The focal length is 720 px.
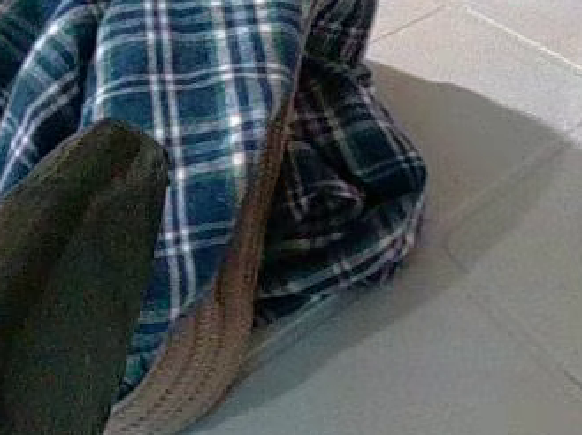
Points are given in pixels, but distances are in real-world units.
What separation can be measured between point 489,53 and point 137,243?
0.870 ft

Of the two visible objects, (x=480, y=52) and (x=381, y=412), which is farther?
(x=480, y=52)

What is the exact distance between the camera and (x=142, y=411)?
0.566ft

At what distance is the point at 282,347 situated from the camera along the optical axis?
0.211 metres

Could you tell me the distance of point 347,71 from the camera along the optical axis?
0.764 feet

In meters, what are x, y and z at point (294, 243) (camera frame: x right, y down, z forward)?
(0.001, 0.007, 0.209)

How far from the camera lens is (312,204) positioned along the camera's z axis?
0.211m

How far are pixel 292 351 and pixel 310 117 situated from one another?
0.228 feet

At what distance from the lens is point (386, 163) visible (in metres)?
0.215

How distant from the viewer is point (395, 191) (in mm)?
216

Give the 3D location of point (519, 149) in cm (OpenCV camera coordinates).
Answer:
(8.5, -2.5, 26.5)

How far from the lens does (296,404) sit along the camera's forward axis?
0.197 m

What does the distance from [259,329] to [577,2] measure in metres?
0.247

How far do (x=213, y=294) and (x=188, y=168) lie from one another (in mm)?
32

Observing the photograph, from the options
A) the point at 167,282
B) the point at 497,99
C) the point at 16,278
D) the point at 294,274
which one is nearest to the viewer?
the point at 16,278

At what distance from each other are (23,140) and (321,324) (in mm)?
97

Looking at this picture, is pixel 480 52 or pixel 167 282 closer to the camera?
pixel 167 282

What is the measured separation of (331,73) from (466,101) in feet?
0.289

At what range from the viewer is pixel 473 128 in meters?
0.280

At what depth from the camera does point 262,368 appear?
0.675ft

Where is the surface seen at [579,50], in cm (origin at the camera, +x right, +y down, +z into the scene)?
(13.0, -7.5, 31.4)

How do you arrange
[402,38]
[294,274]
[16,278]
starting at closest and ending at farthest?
[16,278] < [294,274] < [402,38]

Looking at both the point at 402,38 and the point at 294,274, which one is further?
the point at 402,38
